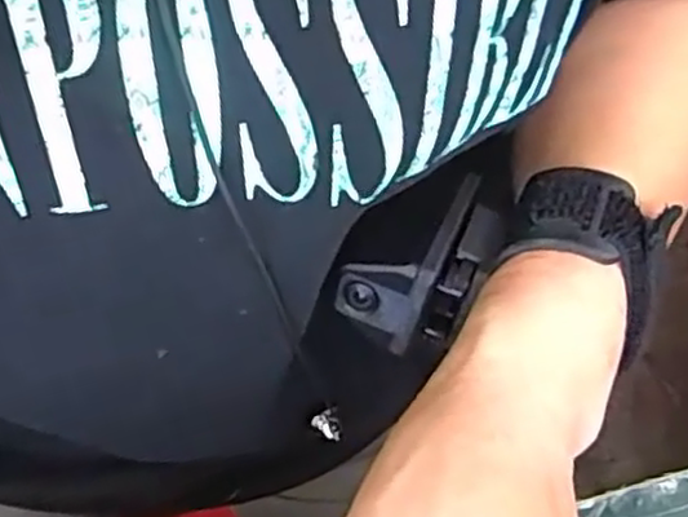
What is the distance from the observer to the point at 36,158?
0.670 ft

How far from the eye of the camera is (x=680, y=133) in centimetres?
29.2

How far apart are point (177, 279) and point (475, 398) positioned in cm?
8.4

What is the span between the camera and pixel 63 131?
0.20 meters

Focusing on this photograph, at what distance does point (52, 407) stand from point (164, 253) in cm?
7.3

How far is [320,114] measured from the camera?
0.20 meters

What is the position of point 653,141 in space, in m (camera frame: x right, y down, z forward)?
(0.103, -0.038, 0.290)

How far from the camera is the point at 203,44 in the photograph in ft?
0.63

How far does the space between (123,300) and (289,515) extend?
314 mm

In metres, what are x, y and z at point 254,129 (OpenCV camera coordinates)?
(-0.019, -0.028, 0.204)

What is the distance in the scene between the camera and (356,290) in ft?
0.87

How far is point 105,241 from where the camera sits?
0.725 ft

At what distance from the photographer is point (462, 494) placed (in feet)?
0.62

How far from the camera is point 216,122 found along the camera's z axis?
20.2cm

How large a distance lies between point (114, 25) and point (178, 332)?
91mm

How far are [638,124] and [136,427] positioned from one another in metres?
0.19

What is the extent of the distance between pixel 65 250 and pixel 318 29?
0.270 feet

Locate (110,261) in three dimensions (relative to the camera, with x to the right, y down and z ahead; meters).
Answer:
(-0.057, 0.002, 0.226)
